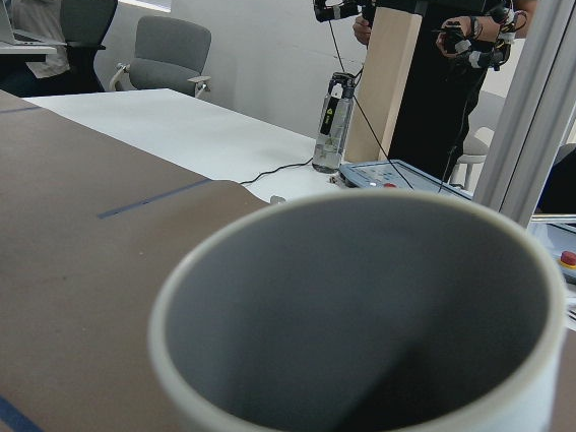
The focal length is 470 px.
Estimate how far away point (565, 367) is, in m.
0.450
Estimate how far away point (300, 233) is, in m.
0.132
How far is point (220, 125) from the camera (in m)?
1.348
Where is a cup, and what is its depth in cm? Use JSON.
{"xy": [362, 310], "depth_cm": 14.8}
